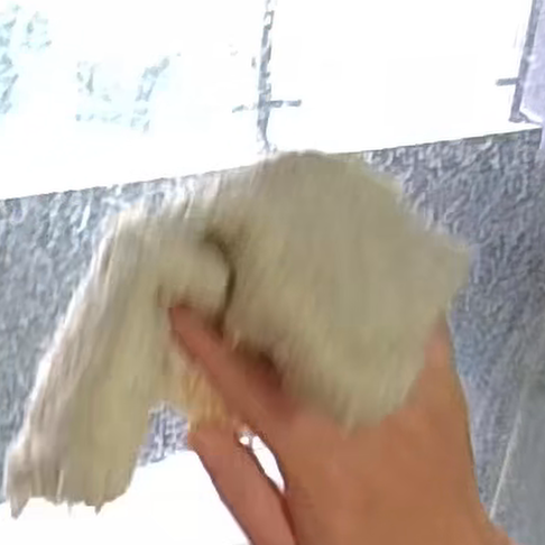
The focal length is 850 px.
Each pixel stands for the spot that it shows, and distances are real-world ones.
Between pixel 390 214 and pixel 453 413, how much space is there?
8.6 centimetres

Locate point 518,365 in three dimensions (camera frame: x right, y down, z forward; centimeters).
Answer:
(11.2, 4.2, 38.7)

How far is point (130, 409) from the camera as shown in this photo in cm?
20.6

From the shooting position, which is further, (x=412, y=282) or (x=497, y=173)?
(x=497, y=173)

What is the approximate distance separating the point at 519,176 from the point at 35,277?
18.5 centimetres

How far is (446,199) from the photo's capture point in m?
0.32

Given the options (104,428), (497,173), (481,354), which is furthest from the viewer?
(481,354)

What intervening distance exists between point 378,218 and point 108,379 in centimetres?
9.1

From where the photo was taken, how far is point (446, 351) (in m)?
0.29

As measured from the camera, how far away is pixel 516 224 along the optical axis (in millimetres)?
341

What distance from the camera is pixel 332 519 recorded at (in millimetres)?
271

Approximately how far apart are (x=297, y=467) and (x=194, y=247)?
8.7 cm

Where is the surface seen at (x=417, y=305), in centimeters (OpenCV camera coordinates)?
(4.2, 1.0, 24.6)

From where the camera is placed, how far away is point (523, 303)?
36.8 centimetres

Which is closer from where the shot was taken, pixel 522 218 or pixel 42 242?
pixel 42 242

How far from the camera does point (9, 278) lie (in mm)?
259

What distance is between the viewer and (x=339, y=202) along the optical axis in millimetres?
234

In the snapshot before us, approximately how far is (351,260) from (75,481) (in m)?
0.09

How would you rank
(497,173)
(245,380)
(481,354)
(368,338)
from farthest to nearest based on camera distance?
(481,354) → (497,173) → (245,380) → (368,338)

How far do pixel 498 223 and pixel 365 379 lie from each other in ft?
0.45

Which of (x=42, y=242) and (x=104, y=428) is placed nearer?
(x=104, y=428)

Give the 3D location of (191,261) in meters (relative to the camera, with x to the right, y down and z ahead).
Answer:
(-0.020, -0.003, 0.213)

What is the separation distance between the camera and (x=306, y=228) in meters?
0.22
